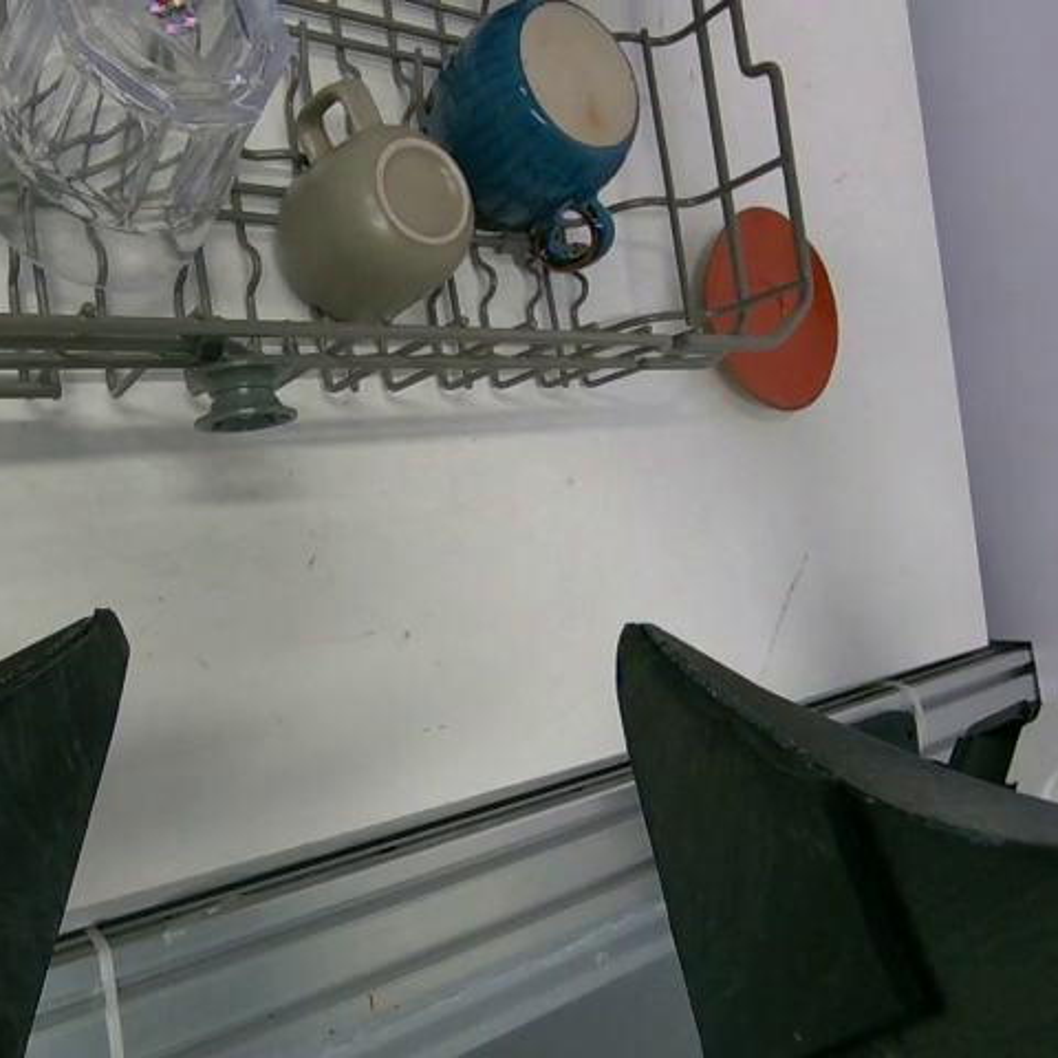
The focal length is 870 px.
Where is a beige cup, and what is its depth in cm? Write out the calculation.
Location: (378, 214)
Endpoints: (296, 290), (423, 134)
Size in the image = √((423 - 296)² + (290 - 134)²) = 201 px
Real size ≈ 7.4 cm
Distance = focal length · real size / size in the image = 870 · 7.4 / 201 = 32.0 cm
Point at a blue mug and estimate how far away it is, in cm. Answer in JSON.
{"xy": [534, 100], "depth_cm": 33.3}
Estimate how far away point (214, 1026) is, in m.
0.31
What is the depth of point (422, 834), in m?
0.36
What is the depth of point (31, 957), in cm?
11.4
